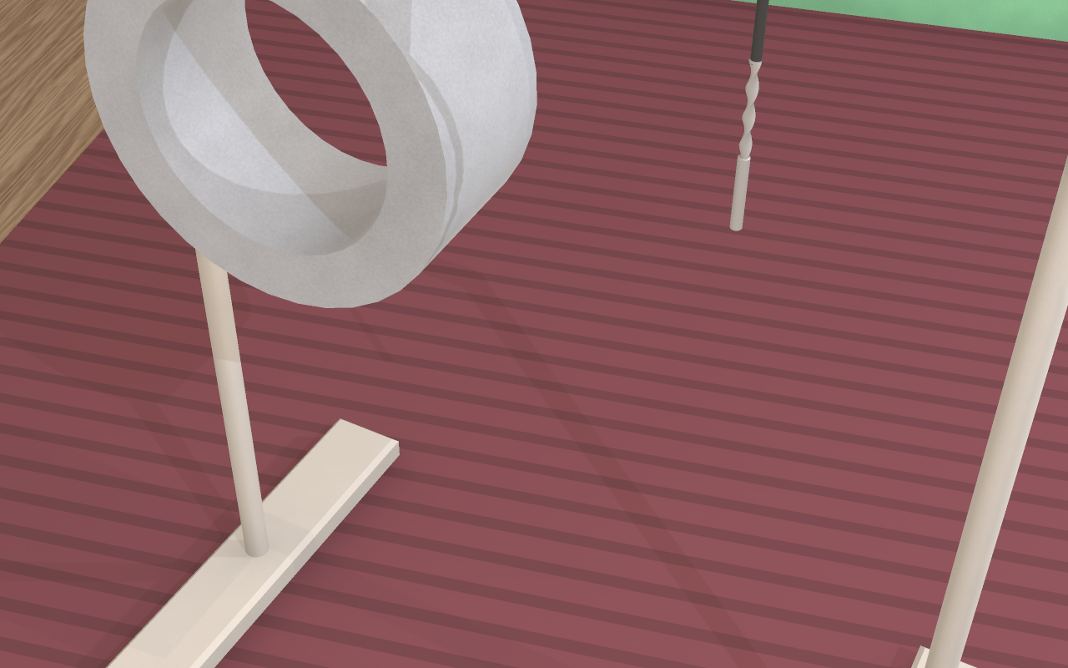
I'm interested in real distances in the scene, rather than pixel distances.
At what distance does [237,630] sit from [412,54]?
0.291 meters

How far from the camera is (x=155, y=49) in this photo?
38.9 centimetres

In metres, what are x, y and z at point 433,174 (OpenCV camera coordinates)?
(-0.024, -0.038, 0.358)

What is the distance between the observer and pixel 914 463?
646 mm

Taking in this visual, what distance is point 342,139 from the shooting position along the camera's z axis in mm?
844

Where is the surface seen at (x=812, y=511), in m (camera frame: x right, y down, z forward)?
(0.116, 0.074, 0.623)

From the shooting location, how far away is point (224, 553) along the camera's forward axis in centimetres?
58.3

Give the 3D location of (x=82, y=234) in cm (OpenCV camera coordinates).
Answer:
(-23.4, -5.2, 77.1)

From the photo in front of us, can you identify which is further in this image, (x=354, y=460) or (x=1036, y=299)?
(x=354, y=460)

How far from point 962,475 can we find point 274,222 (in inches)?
14.04

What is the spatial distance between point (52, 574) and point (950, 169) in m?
0.517

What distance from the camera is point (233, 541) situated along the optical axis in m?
0.588

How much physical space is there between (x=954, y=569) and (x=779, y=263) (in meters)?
0.361

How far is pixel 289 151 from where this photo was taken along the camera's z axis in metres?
0.429

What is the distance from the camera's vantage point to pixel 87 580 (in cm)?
59.1

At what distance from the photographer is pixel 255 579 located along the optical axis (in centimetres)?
57.3

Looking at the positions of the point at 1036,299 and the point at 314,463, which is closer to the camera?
the point at 1036,299

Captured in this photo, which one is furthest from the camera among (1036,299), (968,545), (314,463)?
(314,463)

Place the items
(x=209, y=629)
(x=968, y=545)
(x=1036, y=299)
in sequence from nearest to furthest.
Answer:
1. (x=1036, y=299)
2. (x=968, y=545)
3. (x=209, y=629)

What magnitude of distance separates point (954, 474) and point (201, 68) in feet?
1.250

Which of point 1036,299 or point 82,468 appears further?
point 82,468

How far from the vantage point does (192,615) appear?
22.00 inches

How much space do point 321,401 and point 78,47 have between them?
6.211ft
